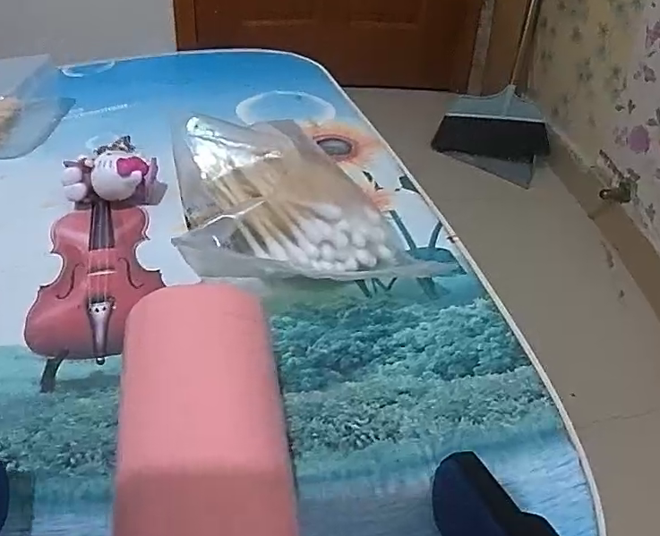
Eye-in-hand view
[request] The spot at pixel column 313, row 514 closer than the spot at pixel column 276, row 30? Yes or no?
[reply] yes
[request] depth of the spot at pixel column 455, row 150
Use cm. Just the number.
[reply] 136.8
[request] The spot at pixel column 330, row 55 is how far from the camera (cm)? Just the number.
[reply] 153.3
[request] Please compute the straight-line distance between the spot at pixel column 330, row 55 and the spot at pixel column 638, row 135. Use cm. Just the number.
[reply] 88.9
[request] What's the depth of the spot at pixel column 79, row 531 in this frame (cm)? Just the number.
[reply] 10.1
[request] Judge whether the spot at pixel column 638, row 135 lies more than 54 cm away from the camera. Yes or no?
[reply] yes
[request] Range to the spot at pixel column 243, row 406 (cm)? Just the number.
[reply] 10.0
[request] Q: distance between the spot at pixel column 243, row 406 and the spot at pixel column 79, row 531 (cm)? Just the number.
[reply] 4.9
